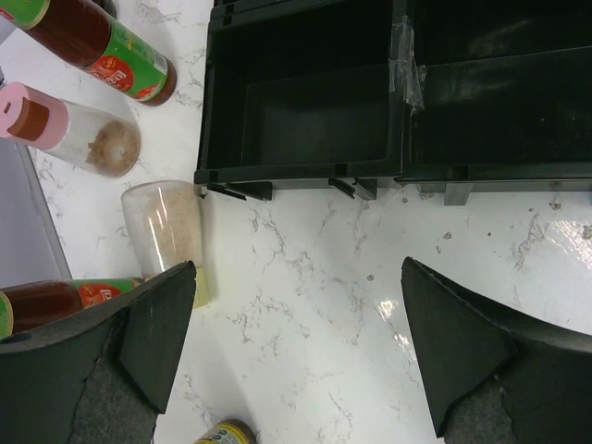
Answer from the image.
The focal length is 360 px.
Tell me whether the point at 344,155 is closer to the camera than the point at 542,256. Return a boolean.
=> False
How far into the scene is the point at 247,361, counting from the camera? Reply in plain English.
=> The point at 247,361 appears at a camera distance of 30.6cm.
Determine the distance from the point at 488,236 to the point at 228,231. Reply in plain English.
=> The point at 488,236 and the point at 228,231 sit about 21.1cm from each other.
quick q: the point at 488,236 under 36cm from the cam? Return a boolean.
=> True
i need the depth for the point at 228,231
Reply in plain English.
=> The point at 228,231 sits 32.7cm from the camera.
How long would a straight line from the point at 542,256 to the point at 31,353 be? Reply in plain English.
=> distance from the point at 542,256 to the point at 31,353 is roughly 27.2cm
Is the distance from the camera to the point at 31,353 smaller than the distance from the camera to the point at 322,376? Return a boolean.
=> True
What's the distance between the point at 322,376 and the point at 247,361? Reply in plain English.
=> In the real scene, the point at 322,376 and the point at 247,361 are separated by 6.7cm, point to point.
